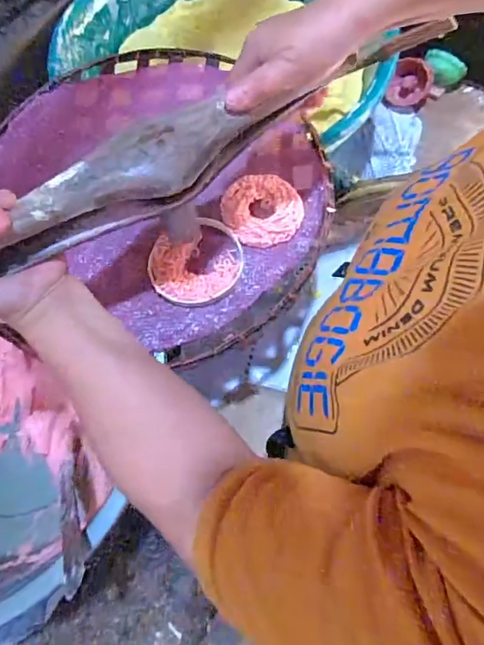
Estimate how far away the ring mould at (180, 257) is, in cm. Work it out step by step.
Edge pixels: (147, 261), (244, 261)
True span ≈ 9.1 cm
Span in pixels = 244 - 147 = 97 px
Focal length ≈ 490 px
Distance = focal length · true span / span in pixels = 490 · 9.1 / 97 = 46.0 cm
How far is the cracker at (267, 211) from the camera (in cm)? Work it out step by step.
Edge pixels: (219, 209), (305, 209)
True span ≈ 8.3 cm
Span in pixels = 305 - 219 = 86 px
Distance = focal length · true span / span in pixels = 490 · 8.3 / 86 = 47.3 cm
